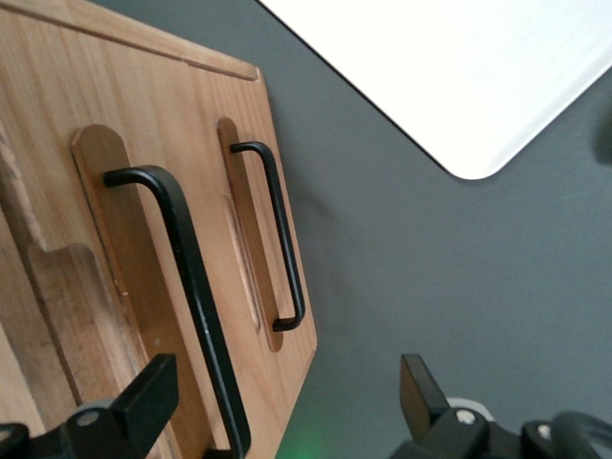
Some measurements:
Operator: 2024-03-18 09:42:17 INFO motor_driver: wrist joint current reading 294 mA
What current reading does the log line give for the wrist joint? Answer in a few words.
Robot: 294 mA
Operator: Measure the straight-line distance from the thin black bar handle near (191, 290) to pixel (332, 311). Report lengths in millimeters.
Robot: 319
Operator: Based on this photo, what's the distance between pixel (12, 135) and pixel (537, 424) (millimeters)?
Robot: 187
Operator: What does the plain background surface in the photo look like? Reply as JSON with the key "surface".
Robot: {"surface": "smooth, plain gray surface"}
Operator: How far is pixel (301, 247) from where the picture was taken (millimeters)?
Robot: 462
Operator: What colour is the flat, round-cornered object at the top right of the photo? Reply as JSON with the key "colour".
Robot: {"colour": "white"}
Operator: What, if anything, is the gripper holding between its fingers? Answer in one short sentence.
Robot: The gripper isn't holding anything between its fingers.
